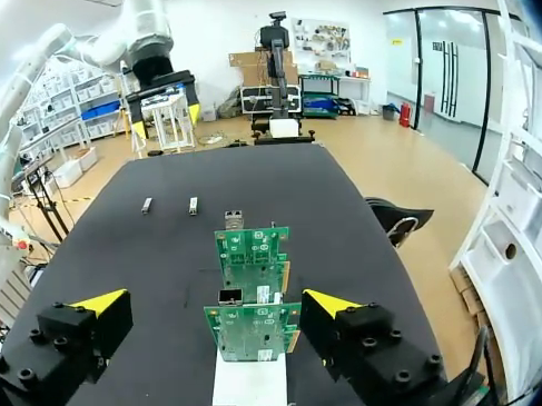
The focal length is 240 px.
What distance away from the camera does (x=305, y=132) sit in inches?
120.81

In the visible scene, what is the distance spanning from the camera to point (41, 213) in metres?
1.714

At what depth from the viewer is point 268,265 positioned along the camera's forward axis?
22.7cm

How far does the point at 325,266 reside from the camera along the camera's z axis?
351mm

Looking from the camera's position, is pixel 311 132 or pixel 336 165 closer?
pixel 336 165

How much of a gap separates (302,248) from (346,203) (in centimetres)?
16.9

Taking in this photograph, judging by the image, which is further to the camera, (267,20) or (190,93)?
(267,20)

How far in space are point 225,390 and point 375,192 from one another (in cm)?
196.9

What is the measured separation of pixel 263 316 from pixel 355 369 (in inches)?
3.76

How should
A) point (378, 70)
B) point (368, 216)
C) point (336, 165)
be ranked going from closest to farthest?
point (368, 216)
point (336, 165)
point (378, 70)

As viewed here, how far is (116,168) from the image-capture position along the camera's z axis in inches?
98.13

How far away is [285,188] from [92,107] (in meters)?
4.792

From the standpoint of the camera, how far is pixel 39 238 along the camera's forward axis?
539mm

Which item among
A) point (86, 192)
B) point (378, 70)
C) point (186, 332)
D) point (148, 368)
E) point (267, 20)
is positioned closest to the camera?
point (148, 368)

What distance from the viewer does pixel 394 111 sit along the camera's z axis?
12.572ft

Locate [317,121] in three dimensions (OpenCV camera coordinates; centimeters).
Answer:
(76.9, -126.3, 350.4)

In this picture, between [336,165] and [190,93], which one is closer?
[190,93]

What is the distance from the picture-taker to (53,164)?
2.756m

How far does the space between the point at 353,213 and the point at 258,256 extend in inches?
11.91

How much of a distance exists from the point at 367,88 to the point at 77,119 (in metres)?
5.233

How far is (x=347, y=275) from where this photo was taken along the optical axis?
334 mm

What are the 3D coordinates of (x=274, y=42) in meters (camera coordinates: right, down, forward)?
(0.109, -1.517, 1.865)

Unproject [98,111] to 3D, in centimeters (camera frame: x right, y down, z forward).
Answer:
(-308.4, -177.5, 324.8)
